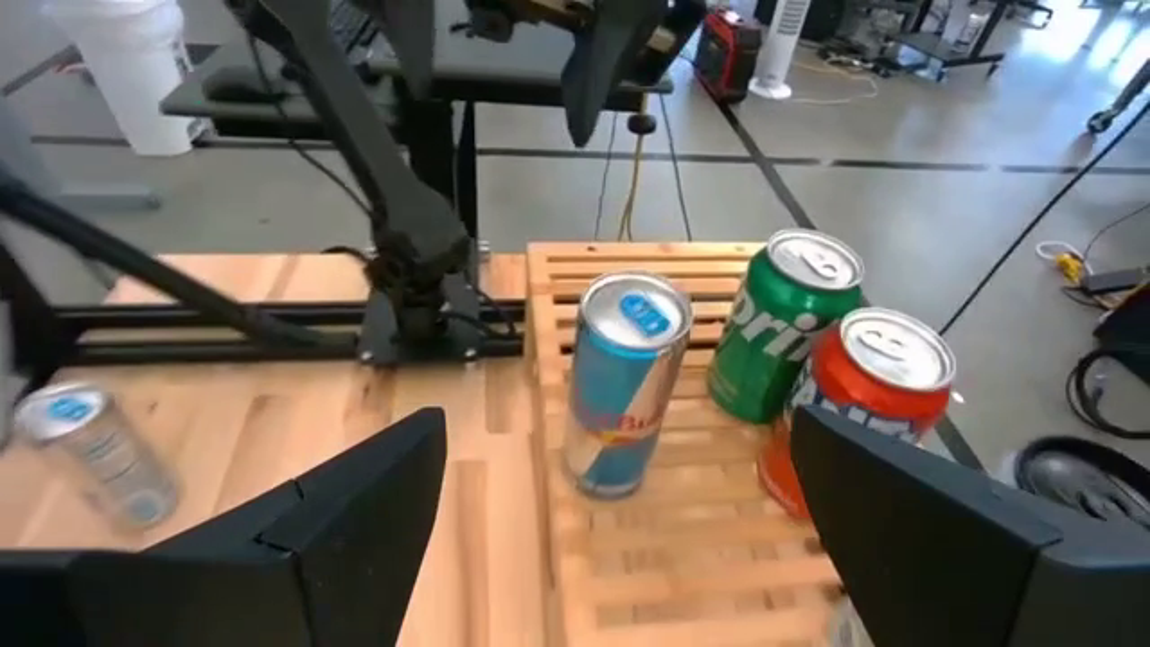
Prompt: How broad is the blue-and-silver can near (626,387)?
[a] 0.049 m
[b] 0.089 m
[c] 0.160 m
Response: a

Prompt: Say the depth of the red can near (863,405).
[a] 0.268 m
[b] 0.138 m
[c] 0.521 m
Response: a

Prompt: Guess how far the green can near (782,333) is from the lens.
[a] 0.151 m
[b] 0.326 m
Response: b

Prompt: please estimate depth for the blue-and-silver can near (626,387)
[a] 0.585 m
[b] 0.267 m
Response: b

